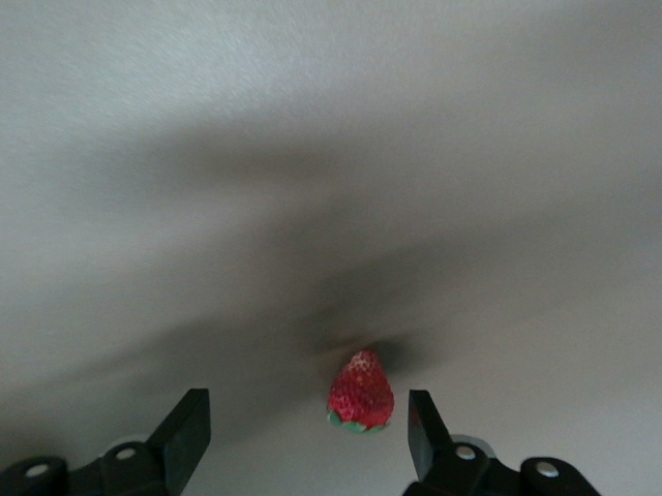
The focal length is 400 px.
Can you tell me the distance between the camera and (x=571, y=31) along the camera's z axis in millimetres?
170

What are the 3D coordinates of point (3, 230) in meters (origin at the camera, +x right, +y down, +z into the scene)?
(-0.122, -0.008, 0.147)

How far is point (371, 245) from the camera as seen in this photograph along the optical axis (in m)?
0.18

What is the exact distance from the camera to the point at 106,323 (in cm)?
16.6

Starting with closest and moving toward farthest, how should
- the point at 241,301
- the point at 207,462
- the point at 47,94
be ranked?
the point at 47,94, the point at 241,301, the point at 207,462

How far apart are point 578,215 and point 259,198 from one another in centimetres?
15.8

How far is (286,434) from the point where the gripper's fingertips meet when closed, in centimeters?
5.1

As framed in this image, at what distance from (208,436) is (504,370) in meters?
0.16

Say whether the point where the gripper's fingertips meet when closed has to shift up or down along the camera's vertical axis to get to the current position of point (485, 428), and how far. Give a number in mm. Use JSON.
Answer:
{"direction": "down", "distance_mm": 41}

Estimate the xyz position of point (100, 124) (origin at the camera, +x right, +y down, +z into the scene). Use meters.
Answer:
(-0.084, -0.046, 0.143)

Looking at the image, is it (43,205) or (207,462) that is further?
(207,462)

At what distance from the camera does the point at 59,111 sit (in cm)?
13.9

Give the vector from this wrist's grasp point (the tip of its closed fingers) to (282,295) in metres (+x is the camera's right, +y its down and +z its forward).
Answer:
(-0.012, -0.043, 0.014)

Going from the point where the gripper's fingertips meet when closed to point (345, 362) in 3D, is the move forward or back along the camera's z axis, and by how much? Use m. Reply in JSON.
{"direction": "forward", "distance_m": 0.033}

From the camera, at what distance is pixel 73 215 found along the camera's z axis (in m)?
0.15

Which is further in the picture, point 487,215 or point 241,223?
point 487,215

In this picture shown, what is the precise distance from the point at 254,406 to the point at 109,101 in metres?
0.14

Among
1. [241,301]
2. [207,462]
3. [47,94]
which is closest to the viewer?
[47,94]

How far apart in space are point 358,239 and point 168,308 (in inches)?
3.42

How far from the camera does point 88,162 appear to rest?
0.15 m

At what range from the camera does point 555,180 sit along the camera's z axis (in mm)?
191

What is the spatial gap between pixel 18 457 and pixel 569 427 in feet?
0.97

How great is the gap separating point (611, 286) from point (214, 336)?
212 mm

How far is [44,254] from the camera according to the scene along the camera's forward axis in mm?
152

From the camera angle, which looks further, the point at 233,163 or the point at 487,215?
the point at 487,215

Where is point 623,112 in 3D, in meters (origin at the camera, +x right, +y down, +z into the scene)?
(0.136, -0.066, 0.187)

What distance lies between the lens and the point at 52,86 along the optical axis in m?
0.14
